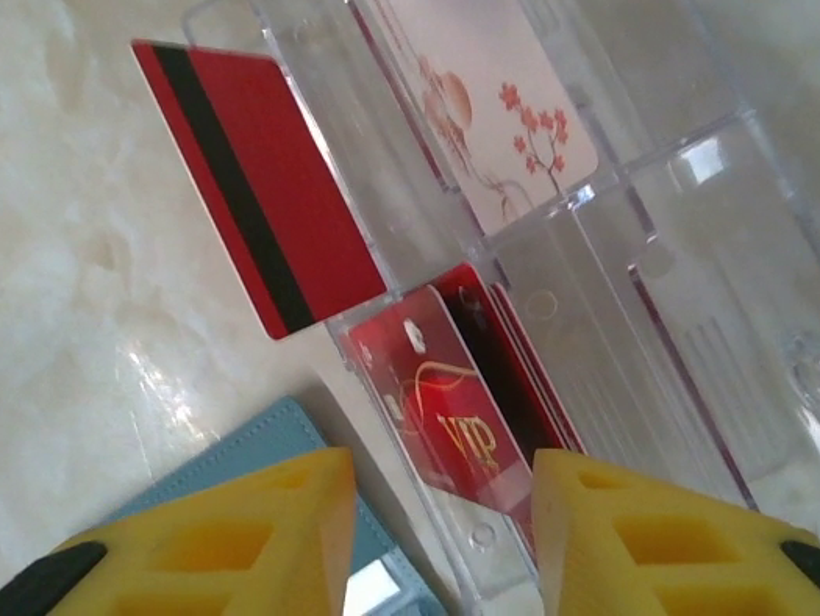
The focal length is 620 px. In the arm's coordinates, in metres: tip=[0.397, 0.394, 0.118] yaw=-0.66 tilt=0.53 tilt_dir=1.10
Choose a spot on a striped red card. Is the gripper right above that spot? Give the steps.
Striped red card: at (253, 179)
Where the gripper would land: (462, 425)
Error right in the picture ≈ -0.059 m
Error up in the picture ≈ 0.059 m
Picture right, in the arm's axes = (cos(yaw), sin(yaw)) = (cos(-0.66), sin(-0.66)) = (0.790, -0.613)
Picture up, in the arm's axes = (-sin(yaw), cos(yaw)) = (0.613, 0.790)
Move = error right × picture right + error up × picture up = -0.059 × (0.790, -0.613) + 0.059 × (0.613, 0.790) = (-0.010, 0.083) m
Target = tip + move = (0.397, 0.394) + (-0.010, 0.083) = (0.387, 0.477) m
Length of the move = √((-0.010)² + 0.083²) = 0.084 m
Lined up (within 0.02 m)? 0.084 ≥ 0.02, so no
